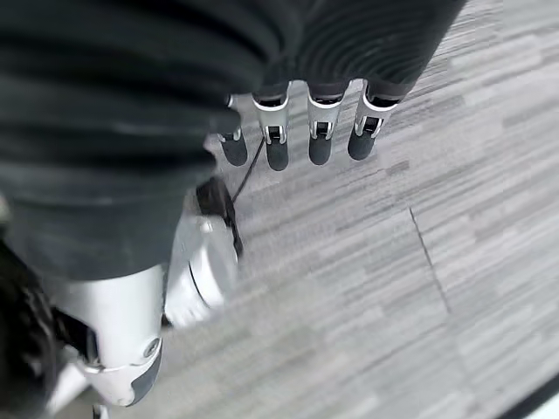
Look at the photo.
I'm checking: point x=279, y=320 further than 0.4 m from the camera? (Y/N)
Y.

Compare point x=545, y=355 with point x=355, y=304: which one is closer to the camera?
Point x=355, y=304.

What is the distance between the camera and point x=219, y=393? A rough figure will do.
0.64 m.

